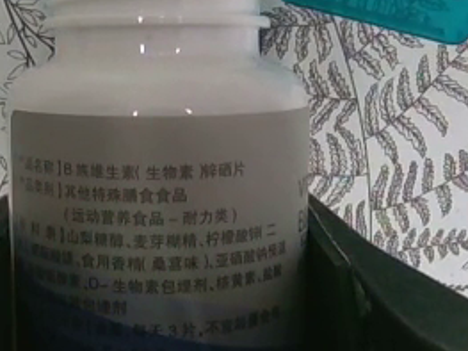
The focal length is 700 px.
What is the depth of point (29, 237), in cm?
10.8
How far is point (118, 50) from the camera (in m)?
0.105
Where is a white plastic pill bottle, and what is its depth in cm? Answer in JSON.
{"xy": [161, 138], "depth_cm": 9.8}
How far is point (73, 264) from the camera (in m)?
0.102
